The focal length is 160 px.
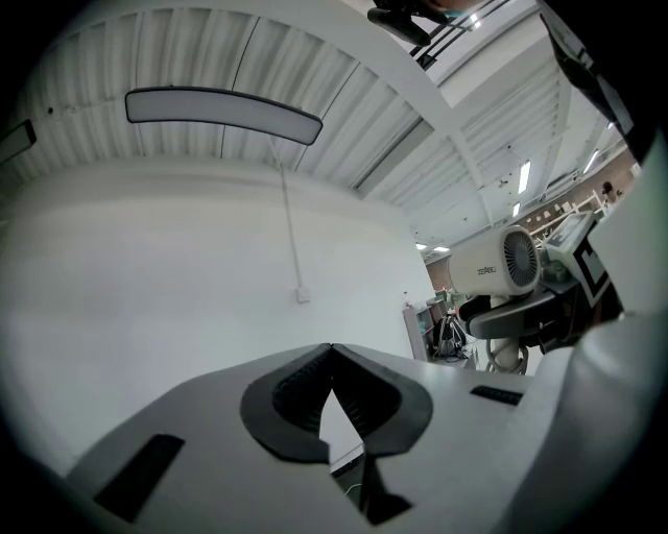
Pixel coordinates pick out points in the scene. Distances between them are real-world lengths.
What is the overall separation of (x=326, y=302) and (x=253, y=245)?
1.932 ft

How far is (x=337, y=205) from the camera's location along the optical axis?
1.482m

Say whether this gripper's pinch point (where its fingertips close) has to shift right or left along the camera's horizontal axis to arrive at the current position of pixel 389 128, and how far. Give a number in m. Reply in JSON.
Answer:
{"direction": "right", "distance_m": 0.513}

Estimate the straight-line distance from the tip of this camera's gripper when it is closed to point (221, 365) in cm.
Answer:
83.1

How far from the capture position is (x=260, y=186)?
3.666ft

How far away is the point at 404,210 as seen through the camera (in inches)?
88.56

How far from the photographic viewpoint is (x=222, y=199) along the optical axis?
91.1 centimetres

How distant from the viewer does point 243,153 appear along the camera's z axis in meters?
1.090

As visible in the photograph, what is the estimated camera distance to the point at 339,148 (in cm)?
128.2

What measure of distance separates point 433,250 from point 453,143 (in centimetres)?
276.2

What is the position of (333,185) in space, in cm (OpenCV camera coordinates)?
(0.3, -89.1, 161.1)

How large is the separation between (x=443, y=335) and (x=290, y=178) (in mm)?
1975

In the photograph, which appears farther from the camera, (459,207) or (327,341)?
(459,207)

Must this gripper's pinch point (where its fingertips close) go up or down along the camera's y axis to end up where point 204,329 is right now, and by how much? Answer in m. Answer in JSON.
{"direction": "down", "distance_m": 0.251}

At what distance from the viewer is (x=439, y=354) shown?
1129 millimetres

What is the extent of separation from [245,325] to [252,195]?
91.2cm

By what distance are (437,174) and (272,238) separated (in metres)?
2.099

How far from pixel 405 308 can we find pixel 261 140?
6.402ft

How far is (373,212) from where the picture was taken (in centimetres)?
178.0

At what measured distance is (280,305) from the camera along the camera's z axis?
855mm

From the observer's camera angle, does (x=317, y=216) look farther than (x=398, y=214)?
No

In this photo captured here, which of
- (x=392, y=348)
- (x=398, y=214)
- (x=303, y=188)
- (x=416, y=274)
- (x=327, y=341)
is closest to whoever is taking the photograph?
(x=327, y=341)

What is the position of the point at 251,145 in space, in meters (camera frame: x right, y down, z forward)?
(-0.691, -1.019, 1.044)

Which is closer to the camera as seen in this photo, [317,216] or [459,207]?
[317,216]

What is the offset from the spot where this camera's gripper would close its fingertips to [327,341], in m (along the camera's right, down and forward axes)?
(-0.044, 0.404, 0.790)

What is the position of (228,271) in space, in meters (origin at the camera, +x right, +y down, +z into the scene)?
(-0.579, 0.030, 0.775)

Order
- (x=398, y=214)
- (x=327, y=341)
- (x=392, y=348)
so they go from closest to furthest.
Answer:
(x=327, y=341) → (x=392, y=348) → (x=398, y=214)
